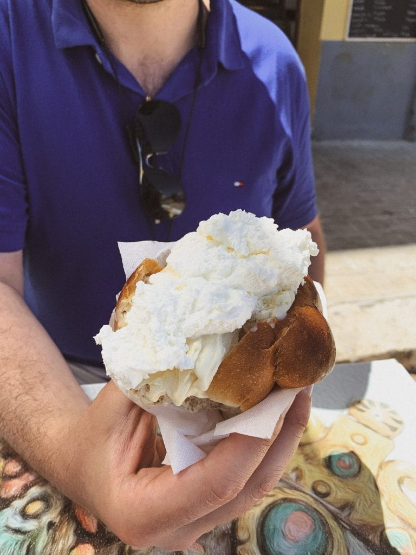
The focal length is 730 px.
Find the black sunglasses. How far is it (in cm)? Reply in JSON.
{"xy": [154, 144], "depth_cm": 80.1}
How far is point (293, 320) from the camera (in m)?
0.58
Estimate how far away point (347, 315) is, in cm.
110.5
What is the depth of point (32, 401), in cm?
69.1
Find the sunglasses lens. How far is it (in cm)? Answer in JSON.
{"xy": [162, 194], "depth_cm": 79.8}
